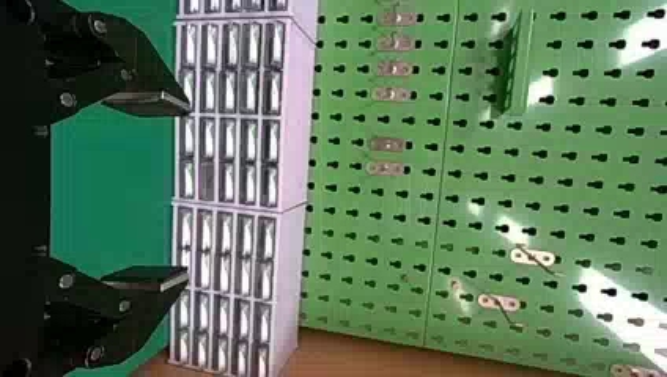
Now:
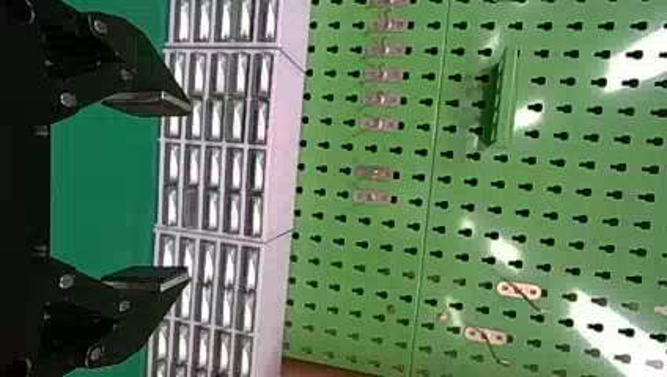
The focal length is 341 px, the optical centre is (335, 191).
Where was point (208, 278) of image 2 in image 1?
[226, 248]
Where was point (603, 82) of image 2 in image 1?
[621, 44]
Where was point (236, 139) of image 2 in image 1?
[250, 110]
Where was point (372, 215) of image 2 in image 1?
[385, 186]
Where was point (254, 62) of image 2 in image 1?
[266, 31]
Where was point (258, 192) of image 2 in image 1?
[274, 162]
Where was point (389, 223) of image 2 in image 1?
[402, 193]
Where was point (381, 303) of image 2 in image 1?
[395, 273]
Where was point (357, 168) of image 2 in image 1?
[370, 140]
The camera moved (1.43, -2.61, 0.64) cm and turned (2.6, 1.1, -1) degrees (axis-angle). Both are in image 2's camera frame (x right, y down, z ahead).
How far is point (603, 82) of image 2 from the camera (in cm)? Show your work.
In image 1: (621, 44)
Lens distortion: small
Corrected for the turn = (621, 44) rotated by (-2.6, -1.1, 1) degrees = (607, 69)
Shift in y = 69 - 82 = -13 px
Pixels from centre = 69 - 191 = -122 px
Depth = (focal length × move down - pixels from centre × move ahead) / shift = (341 × (-2.61) - (-122) × 0.64) / (-13) = (-890.01 - (-78.08)) / (-13) = -811.93 / (-13) = 62.5 cm
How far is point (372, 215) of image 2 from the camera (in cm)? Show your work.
In image 1: (385, 186)
Lens distortion: small
Corrected for the turn = (385, 186) rotated by (-2.6, -1.1, 1) degrees = (378, 202)
Shift in y = 202 - 215 = -13 px
Pixels from centre = 202 - 191 = 11 px
Depth = (focal length × move down - pixels from centre × move ahead) / shift = (341 × (-2.61) - 11 × 0.64) / (-13) = (-890.01 - 7.04) / (-13) = -897.05 / (-13) = 69.0 cm
